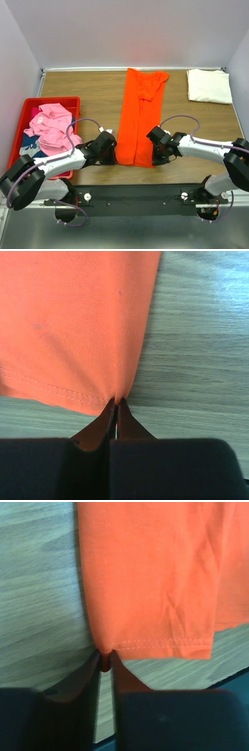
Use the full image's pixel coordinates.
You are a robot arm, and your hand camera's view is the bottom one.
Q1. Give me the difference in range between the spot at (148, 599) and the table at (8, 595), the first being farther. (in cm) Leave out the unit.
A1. 3.5

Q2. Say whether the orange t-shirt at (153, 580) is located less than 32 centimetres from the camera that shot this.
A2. yes

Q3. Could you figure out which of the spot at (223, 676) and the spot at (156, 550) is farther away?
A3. spot at (223, 676)

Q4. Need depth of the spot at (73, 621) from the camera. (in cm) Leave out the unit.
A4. 13.2

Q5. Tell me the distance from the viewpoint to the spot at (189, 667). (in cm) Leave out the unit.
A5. 21.0

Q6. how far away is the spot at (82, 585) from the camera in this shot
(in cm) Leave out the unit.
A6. 12.5

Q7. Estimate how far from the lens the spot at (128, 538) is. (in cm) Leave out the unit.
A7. 12.2

